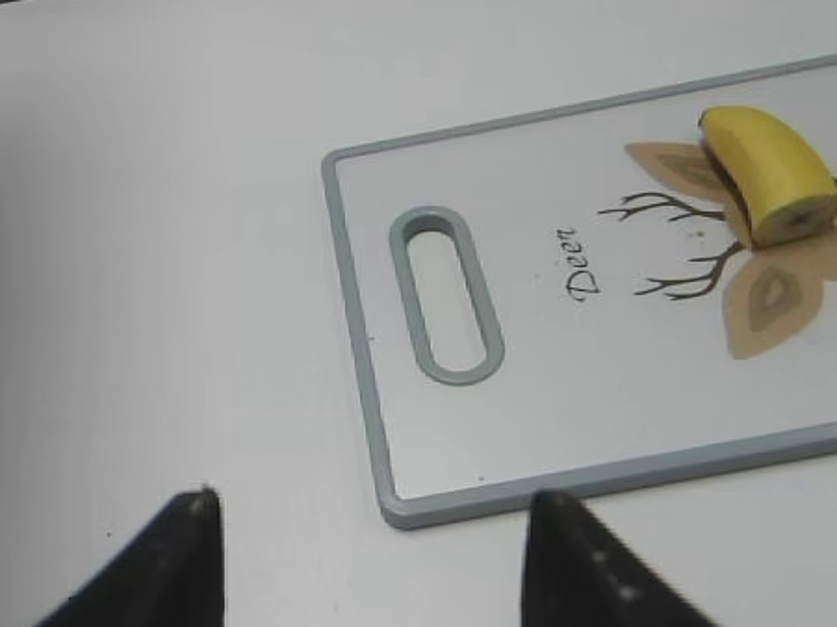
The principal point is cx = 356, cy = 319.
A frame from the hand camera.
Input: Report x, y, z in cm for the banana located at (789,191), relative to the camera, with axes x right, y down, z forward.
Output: [19.0, -5.5, 40.3]
